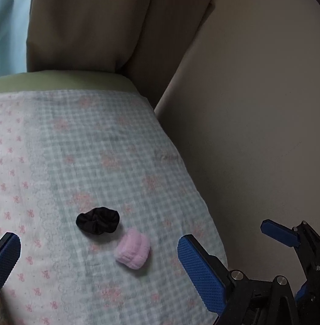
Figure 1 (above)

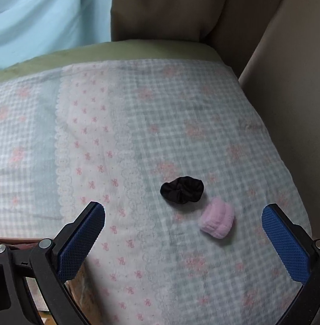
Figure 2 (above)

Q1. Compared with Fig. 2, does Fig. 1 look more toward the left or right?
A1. right

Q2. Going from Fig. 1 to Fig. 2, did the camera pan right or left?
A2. left

